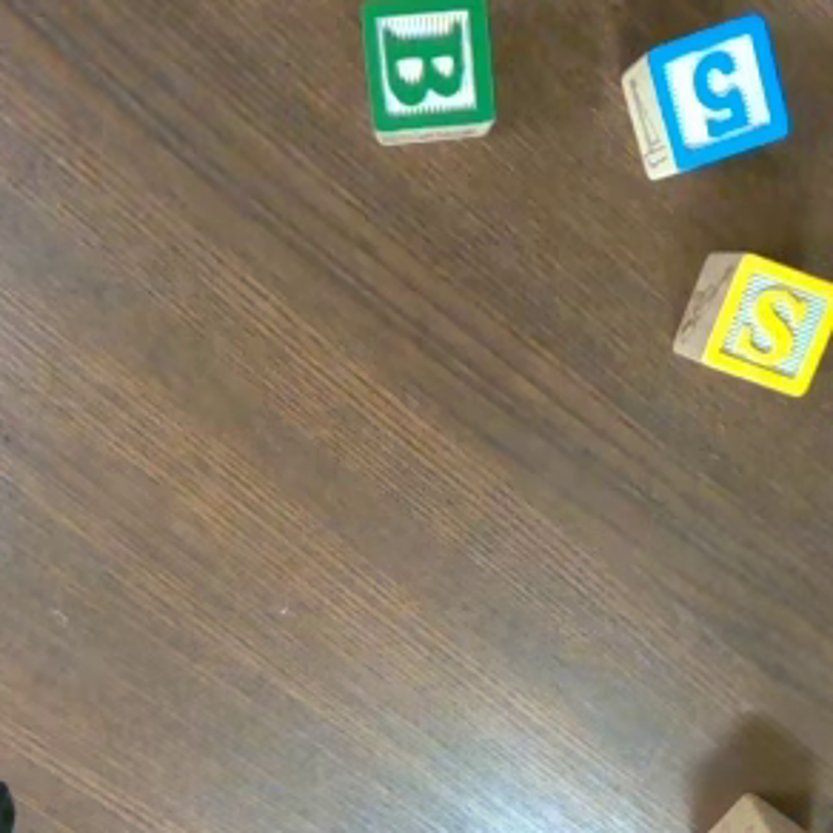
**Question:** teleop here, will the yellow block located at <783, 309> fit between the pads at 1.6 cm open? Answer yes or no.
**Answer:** No

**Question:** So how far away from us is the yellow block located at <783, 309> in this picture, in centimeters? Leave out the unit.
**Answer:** 24.0

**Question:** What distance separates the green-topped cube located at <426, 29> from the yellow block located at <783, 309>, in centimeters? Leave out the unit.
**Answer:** 11.3

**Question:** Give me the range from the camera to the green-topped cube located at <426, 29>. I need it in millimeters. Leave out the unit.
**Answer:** 220

